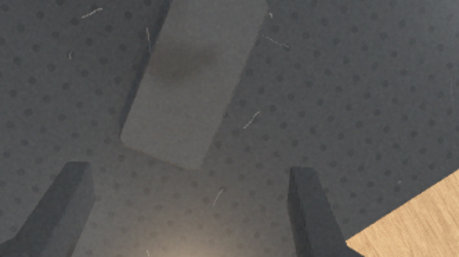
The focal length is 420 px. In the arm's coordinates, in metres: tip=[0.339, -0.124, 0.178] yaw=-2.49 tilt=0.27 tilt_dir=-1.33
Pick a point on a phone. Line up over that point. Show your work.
Phone: at (194, 68)
Where the gripper would land: (183, 78)
Gap right in the image: about 0.009 m
Gap up in the image: about 0.008 m
Image right, in the arm's axes = (cos(yaw), sin(yaw)) = (cos(-2.49), sin(-2.49)) = (-0.795, -0.606)
Image up, in the arm's axes = (-sin(yaw), cos(yaw)) = (0.606, -0.795)
Move = gap right * image right + gap up * image up = 0.009 * (-0.795, -0.606) + 0.008 * (0.606, -0.795) = (-0.002, -0.012) m
New position = tip + move = (0.339, -0.124) + (-0.002, -0.012) = (0.337, -0.136) m
Length of the move = sqrt((-0.002)^2 + (-0.012)^2) = 0.012 m
Lined up before moving (within 0.02 m)? 0.012 < 0.02, so yes
